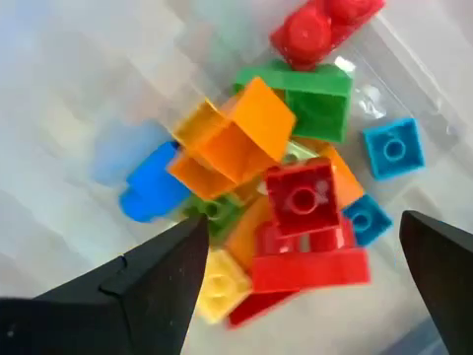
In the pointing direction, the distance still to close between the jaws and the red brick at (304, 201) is 4.1 centimeters.
